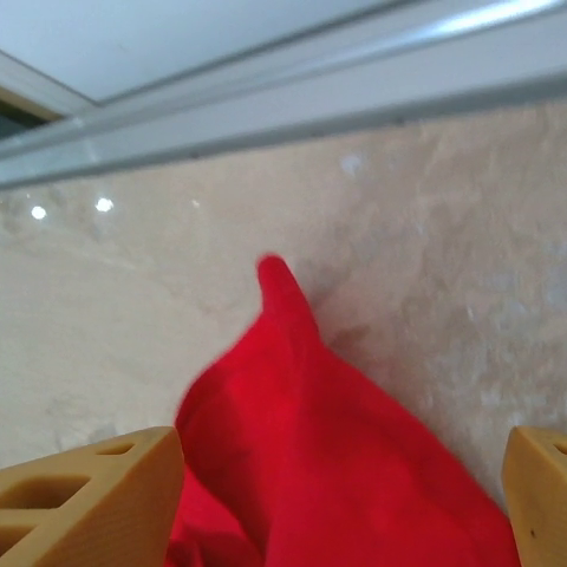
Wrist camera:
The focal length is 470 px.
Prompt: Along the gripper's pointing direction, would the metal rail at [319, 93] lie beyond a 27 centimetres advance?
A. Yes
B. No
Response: B.

